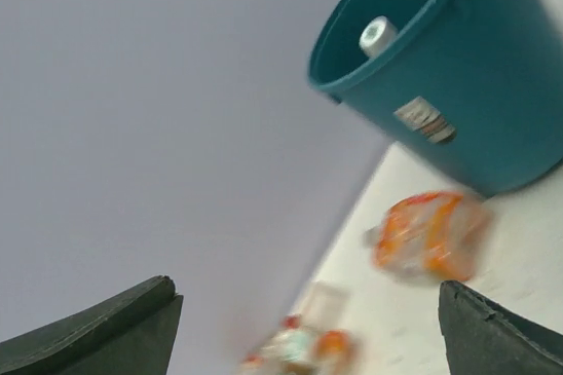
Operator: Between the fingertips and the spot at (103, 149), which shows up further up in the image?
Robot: the spot at (103, 149)
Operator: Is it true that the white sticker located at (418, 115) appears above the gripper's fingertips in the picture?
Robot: yes
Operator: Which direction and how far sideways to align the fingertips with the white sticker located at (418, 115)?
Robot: right: 99 millimeters
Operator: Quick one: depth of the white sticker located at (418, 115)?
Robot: 445 millimeters
